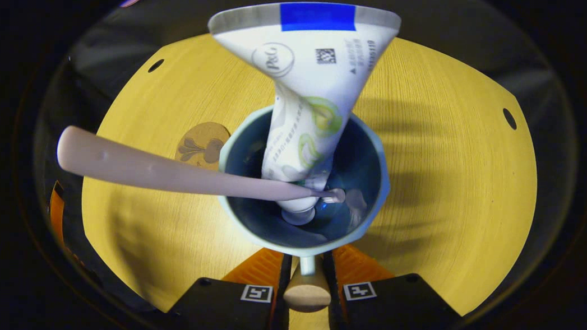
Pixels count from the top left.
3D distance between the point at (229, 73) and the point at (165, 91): 5.9 in
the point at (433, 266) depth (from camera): 5.0 in
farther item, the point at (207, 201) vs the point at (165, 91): The point at (165, 91)
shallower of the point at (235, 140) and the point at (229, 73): The point at (235, 140)
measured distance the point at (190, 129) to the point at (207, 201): 4.6 in
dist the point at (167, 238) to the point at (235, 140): 8.6 in
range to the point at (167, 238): 7.0 in
